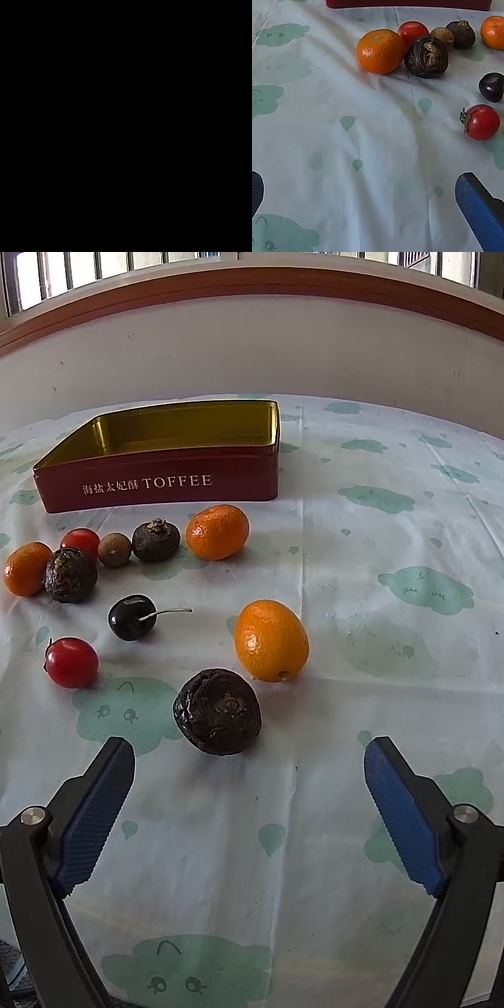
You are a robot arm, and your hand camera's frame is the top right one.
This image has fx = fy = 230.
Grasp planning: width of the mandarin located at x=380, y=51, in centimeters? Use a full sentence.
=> In reality, the mandarin located at x=380, y=51 is 4.1 centimeters wide.
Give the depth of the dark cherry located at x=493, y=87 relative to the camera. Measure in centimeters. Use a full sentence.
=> Measured from the camera, the dark cherry located at x=493, y=87 is 16.8 centimeters away.
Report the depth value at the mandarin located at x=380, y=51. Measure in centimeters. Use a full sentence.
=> The z-distance from the camera to the mandarin located at x=380, y=51 is 17.9 centimeters.
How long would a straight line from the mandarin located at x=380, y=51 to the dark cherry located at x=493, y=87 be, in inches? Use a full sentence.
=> The dark cherry located at x=493, y=87 lies at a distance from the mandarin located at x=380, y=51 of about 4.0 inches.
